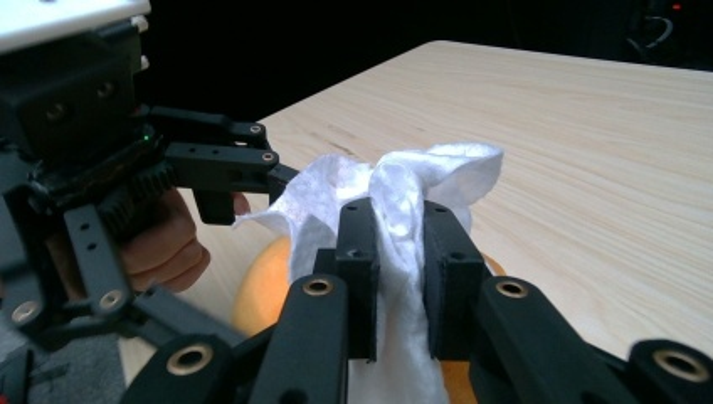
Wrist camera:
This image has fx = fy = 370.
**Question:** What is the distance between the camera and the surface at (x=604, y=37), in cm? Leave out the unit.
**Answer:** 140.8

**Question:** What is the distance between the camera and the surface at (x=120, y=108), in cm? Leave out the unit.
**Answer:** 15.8

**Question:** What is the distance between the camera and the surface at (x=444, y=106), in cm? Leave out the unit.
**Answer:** 45.2

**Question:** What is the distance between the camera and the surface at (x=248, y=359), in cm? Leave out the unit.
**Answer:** 6.4

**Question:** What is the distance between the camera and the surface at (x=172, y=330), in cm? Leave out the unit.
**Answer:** 9.4

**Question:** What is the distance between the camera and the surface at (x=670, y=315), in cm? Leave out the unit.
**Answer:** 19.9

